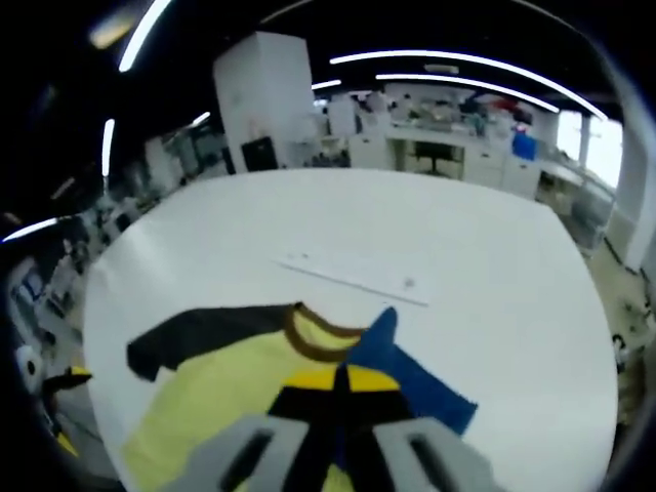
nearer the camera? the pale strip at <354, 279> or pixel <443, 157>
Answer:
The closer one is the pale strip at <354, 279>.
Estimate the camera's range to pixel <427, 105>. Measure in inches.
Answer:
Somewhere near 165.4 in.
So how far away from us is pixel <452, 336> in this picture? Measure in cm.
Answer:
24.8 cm, roughly.
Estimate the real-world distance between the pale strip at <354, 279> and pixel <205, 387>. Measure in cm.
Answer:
Somewhere around 28.9 cm.
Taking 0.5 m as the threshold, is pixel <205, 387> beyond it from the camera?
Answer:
no
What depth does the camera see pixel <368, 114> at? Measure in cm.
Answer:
Its depth is about 177.2 cm.
